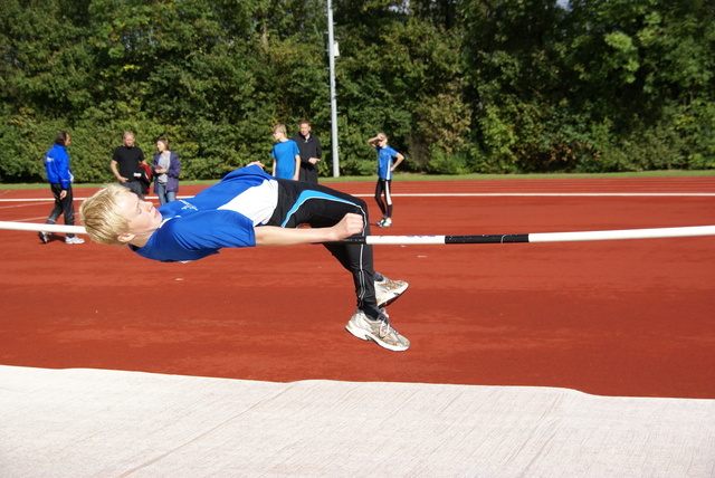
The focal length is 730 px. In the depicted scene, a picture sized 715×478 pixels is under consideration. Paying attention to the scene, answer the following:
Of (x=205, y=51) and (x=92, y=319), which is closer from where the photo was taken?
(x=92, y=319)

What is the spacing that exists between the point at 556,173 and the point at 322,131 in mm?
7807

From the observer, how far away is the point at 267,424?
3.92 meters

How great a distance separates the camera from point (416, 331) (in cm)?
616

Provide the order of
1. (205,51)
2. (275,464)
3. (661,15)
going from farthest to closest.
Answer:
(205,51) > (661,15) > (275,464)

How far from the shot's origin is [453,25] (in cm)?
2698

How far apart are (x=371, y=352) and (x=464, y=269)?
294 centimetres

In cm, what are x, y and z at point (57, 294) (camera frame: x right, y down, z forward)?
(-329, 61, 800)

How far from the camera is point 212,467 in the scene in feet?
11.1

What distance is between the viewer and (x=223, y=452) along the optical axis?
3572mm

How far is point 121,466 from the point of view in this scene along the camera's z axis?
11.3 feet

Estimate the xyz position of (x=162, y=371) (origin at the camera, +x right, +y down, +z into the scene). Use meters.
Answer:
(-1.47, 1.00, 5.49)

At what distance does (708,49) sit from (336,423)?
2131cm

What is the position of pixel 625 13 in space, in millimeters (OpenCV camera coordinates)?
(8149, -6856, 22172)

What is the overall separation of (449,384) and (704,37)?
20.7 meters

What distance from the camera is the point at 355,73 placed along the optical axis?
81.5ft

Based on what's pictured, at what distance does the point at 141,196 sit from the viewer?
11.7 m

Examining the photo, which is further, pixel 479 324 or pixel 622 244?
pixel 622 244

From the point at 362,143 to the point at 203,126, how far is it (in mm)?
5494

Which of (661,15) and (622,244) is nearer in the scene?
(622,244)

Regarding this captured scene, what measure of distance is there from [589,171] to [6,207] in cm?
1661

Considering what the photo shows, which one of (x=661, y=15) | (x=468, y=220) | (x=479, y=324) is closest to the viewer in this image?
(x=479, y=324)

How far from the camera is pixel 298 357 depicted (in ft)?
18.5
